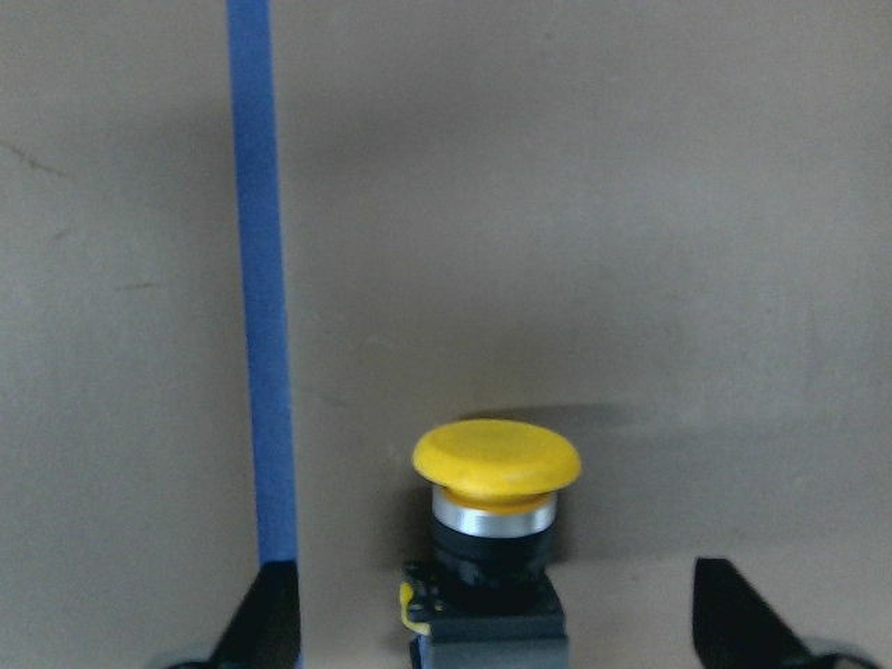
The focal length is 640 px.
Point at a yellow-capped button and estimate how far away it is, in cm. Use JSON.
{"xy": [494, 463], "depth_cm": 14.0}
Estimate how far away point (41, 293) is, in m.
0.154
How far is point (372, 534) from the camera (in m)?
0.170
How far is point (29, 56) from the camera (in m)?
0.149
